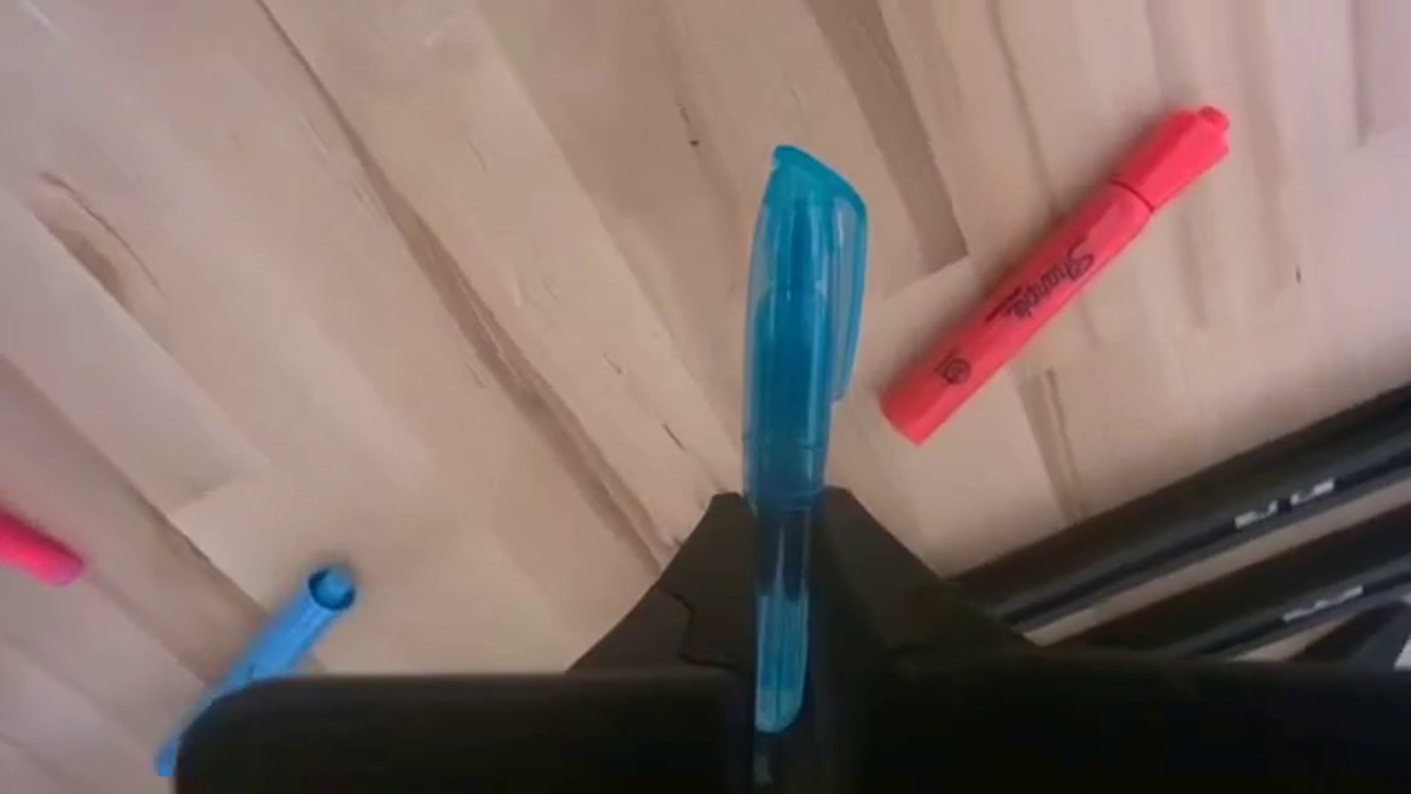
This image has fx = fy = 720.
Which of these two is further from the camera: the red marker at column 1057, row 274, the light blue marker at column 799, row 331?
Comparing the red marker at column 1057, row 274 with the light blue marker at column 799, row 331, the object at greater depth is the red marker.

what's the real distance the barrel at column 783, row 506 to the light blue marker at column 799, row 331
Between the barrel at column 783, row 506 and the light blue marker at column 799, row 331, the distance is 24 mm.

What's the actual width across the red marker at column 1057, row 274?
The red marker at column 1057, row 274 is roughly 17 mm across.

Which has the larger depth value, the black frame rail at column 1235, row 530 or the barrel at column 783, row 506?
Looking at the black frame rail at column 1235, row 530 and the barrel at column 783, row 506, the one further back is the black frame rail.

